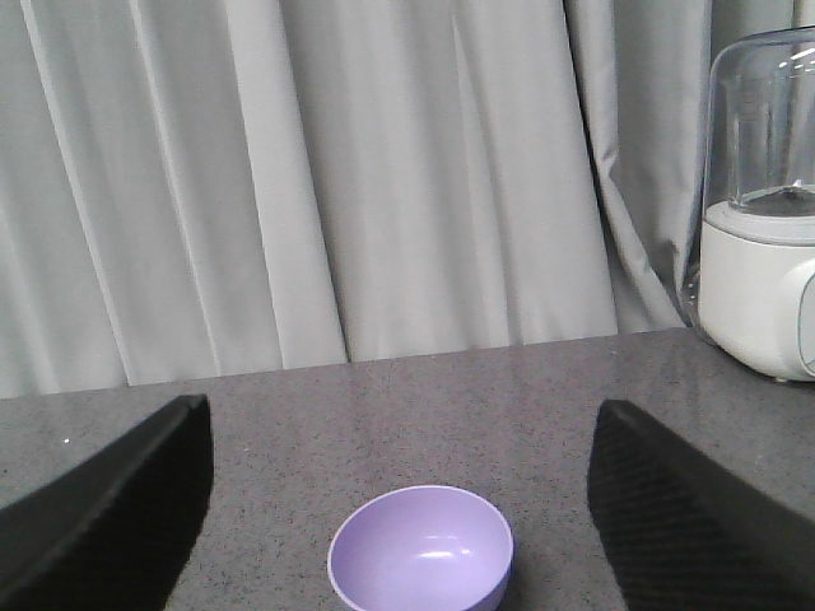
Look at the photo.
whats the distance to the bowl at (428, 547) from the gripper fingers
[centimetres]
around 42.9cm
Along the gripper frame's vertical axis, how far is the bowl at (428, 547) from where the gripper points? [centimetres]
30.8cm down
